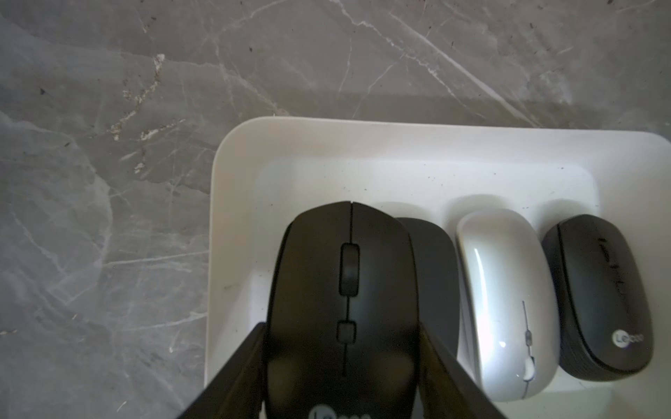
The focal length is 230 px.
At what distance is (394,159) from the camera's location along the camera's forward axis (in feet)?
0.533

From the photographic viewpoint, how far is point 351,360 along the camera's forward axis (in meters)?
0.078

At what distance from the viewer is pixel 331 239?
90 mm

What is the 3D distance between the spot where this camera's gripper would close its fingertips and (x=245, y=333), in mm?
78

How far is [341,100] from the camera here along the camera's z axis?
0.167 metres

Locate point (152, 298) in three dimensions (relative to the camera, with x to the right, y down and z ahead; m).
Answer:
(-0.115, 0.055, 0.146)

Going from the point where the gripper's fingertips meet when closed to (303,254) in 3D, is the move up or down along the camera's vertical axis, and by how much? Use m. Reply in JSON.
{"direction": "up", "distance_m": 0.033}

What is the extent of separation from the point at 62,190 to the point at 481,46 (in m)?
0.304

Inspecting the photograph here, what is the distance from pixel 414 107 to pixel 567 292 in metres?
0.147

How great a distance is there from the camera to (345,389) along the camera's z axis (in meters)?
0.076

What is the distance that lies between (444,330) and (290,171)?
13.1cm

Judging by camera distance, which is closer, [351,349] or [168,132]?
[351,349]

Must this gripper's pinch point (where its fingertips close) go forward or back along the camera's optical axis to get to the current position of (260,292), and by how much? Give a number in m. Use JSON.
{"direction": "forward", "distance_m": 0.057}

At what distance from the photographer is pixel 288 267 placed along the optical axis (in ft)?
0.290

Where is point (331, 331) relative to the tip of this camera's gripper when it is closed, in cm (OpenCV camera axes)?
(-0.2, -0.9, -1.5)

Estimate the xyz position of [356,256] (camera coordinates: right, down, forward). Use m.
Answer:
(0.007, 0.019, 0.088)

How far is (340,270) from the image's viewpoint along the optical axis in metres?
0.086

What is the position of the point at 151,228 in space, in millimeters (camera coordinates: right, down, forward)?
(-118, 15, 149)

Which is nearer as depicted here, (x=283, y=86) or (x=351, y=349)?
(x=351, y=349)

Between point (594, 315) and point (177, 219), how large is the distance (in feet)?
0.857

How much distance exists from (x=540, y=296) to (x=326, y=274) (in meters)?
0.137

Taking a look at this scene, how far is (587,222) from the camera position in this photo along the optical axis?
15.4cm

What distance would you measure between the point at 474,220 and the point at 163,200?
20.4 centimetres

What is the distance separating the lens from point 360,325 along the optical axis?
0.082 m

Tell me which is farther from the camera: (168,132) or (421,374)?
(168,132)
